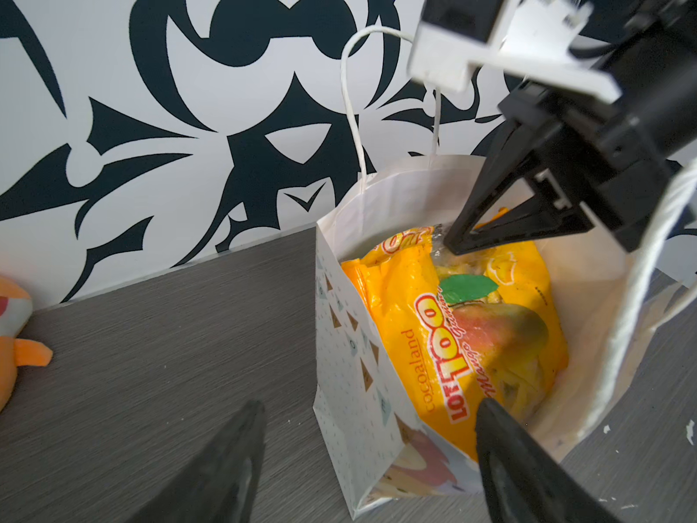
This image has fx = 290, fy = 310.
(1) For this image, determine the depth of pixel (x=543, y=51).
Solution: 4.8 inches
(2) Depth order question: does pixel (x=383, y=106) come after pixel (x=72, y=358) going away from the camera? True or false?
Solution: true
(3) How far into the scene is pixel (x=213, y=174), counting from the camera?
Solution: 18.7 inches
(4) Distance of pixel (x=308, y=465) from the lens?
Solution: 12.9 inches
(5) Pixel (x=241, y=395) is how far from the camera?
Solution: 14.7 inches
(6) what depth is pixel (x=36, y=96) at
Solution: 13.3 inches
